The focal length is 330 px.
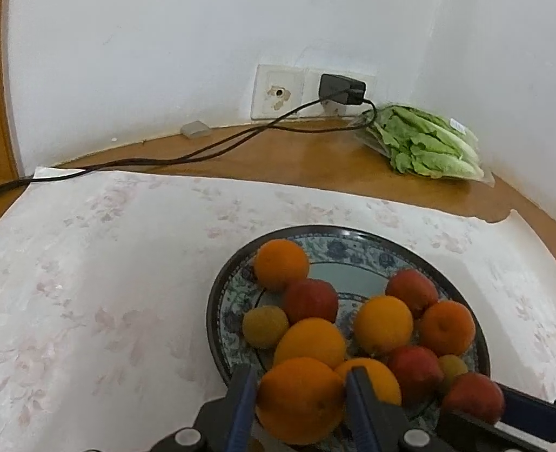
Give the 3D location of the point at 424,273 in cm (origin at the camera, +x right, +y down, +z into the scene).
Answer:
(11.0, 3.3, 23.1)

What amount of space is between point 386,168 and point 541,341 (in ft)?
0.982

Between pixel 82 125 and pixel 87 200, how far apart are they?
134 mm

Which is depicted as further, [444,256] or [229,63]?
[229,63]

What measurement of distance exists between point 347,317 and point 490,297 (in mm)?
149

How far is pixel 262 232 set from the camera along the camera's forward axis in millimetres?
262

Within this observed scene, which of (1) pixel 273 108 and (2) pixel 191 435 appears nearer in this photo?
(2) pixel 191 435

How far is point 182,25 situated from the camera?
348 millimetres

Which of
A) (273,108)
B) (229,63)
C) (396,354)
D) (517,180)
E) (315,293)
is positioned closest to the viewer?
(396,354)

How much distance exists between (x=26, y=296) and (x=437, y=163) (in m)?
0.500

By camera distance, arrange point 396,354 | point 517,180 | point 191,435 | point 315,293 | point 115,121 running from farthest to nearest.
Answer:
point 517,180 → point 115,121 → point 315,293 → point 396,354 → point 191,435

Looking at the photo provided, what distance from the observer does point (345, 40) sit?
19.88 inches

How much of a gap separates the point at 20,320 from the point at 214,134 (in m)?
0.345

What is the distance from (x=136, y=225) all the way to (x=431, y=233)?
276 millimetres

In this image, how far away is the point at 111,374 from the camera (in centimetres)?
14.5

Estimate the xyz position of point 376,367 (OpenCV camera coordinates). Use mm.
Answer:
(44, 62, 132)

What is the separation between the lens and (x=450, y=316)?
169 mm

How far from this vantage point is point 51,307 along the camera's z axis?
17.1cm

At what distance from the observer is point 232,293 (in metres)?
0.188

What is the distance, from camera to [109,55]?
1.029 ft

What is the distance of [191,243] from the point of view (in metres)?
0.242

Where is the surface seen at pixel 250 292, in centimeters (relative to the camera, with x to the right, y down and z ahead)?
(-1.6, 4.0, 19.7)

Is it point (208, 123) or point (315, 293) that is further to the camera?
point (208, 123)
